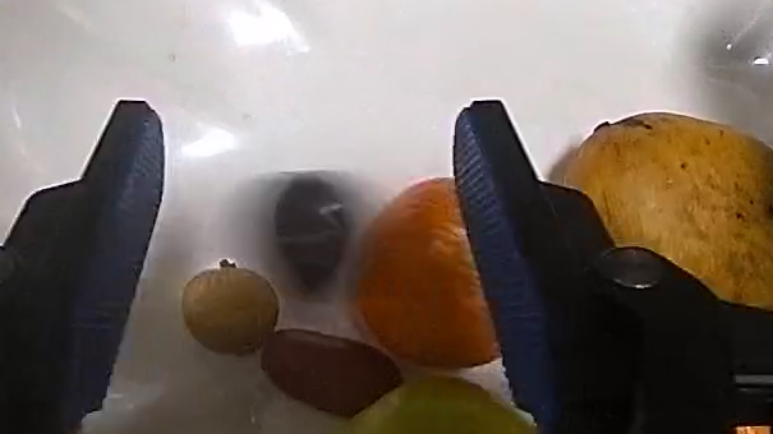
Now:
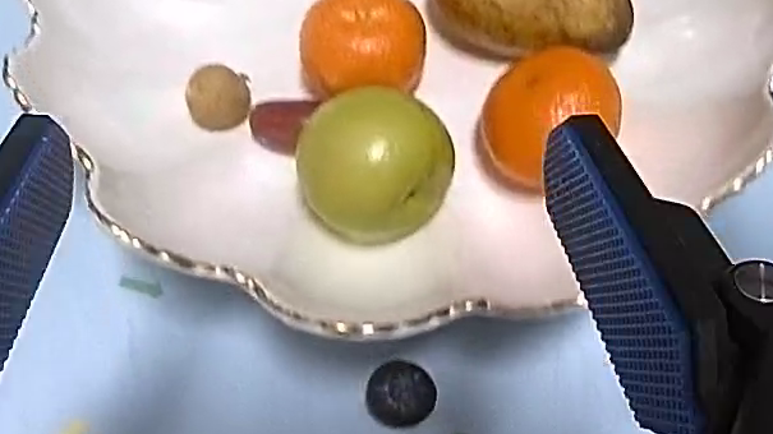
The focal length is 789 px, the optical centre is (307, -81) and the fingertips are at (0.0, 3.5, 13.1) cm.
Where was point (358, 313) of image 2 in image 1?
out of view
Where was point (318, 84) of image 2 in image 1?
[376, 335]
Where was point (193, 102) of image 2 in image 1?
[191, 314]
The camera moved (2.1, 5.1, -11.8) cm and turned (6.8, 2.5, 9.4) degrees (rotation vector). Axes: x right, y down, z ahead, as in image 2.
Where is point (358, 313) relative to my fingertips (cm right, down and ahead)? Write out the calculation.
Same point in image 1: out of view, so can't triangulate
Depth ≈ 17.4 cm
Right of the camera ≈ 1.2 cm
Down from the camera ≈ 9.6 cm
Offset = (right, down, depth) - fingertips = (1.2, 9.6, 17.4) - (0.0, 3.5, 13.1) = (1.2, 6.1, 4.3) cm
Between the fingers? no
